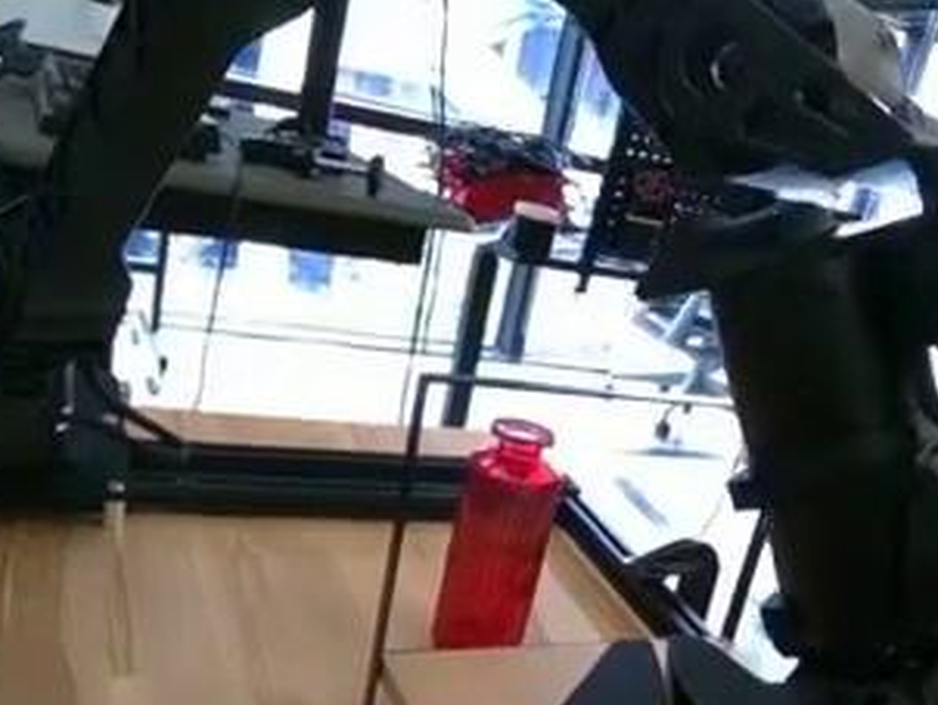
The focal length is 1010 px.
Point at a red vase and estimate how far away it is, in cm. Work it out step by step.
Pixel: (510, 495)
Opposite edges: (456, 527), (543, 549)
Size in the image = sqrt((543 - 456)^2 + (549 - 527)^2) = 90 px
True size: about 4.9 cm
Distance from the camera = focal length * true size / size in the image = 1010 * 4.9 / 90 = 55.0 cm
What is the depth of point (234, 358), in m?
3.354
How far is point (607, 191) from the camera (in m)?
2.411
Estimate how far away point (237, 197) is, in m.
0.956
